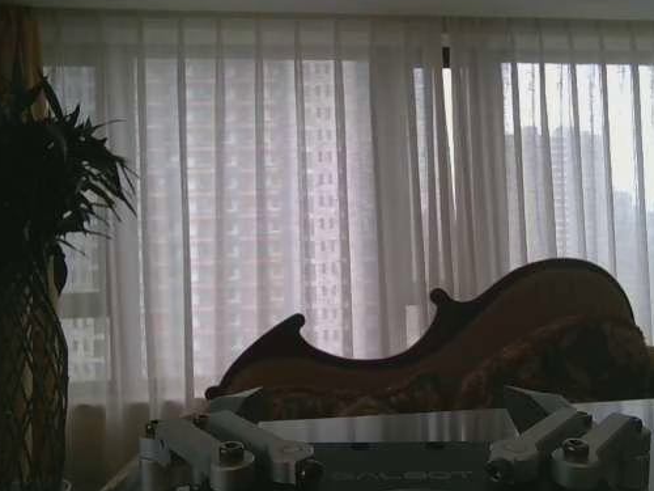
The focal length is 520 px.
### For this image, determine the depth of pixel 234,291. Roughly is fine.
Measured from the camera, pixel 234,291 is 2.5 metres away.

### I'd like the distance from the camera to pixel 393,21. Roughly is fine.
Pixel 393,21 sits 2.7 metres from the camera.

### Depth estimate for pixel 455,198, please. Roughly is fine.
The estimated depth of pixel 455,198 from the camera is 2.6 metres.

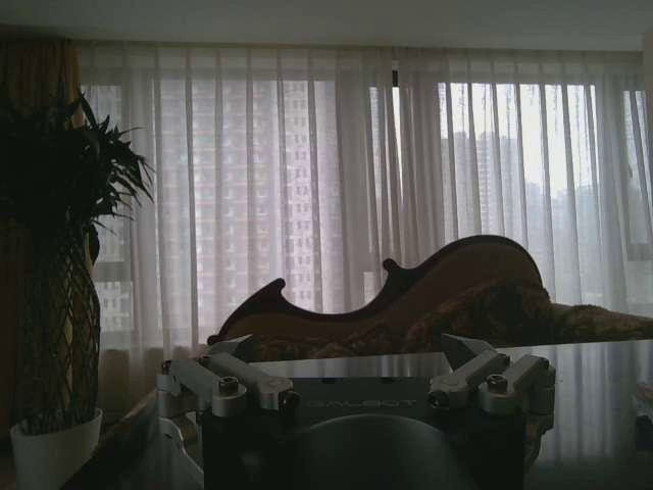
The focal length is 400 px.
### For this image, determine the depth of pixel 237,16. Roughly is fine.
Measured from the camera, pixel 237,16 is 2.1 metres away.

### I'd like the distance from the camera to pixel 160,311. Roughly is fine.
Pixel 160,311 sits 2.4 metres from the camera.

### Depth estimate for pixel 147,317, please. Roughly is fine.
The estimated depth of pixel 147,317 from the camera is 2.4 metres.

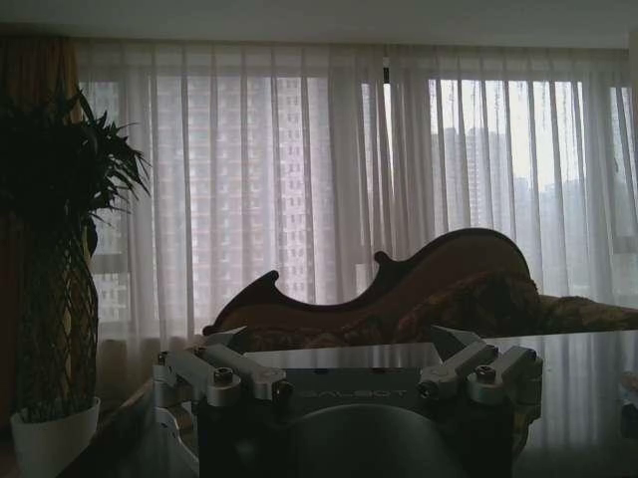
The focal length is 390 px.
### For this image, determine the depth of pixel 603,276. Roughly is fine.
Measured from the camera, pixel 603,276 is 2.7 metres away.

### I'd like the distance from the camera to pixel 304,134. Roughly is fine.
Pixel 304,134 sits 2.5 metres from the camera.

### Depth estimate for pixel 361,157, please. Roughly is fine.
The estimated depth of pixel 361,157 from the camera is 2.6 metres.

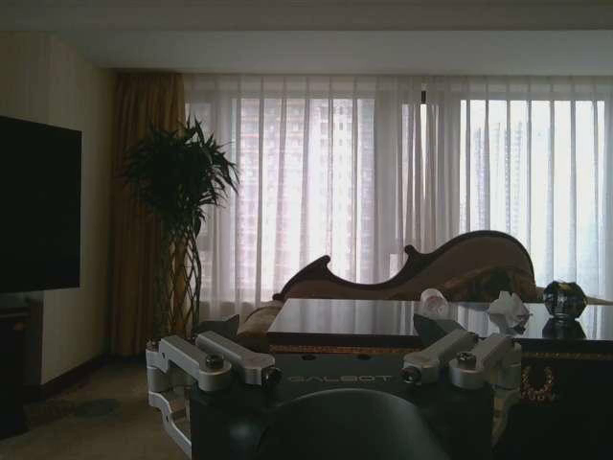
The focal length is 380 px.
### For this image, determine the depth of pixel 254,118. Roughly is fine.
Measured from the camera, pixel 254,118 is 3.1 metres away.

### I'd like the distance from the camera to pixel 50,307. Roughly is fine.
Pixel 50,307 sits 2.3 metres from the camera.

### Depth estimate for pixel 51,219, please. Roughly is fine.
The estimated depth of pixel 51,219 from the camera is 2.1 metres.

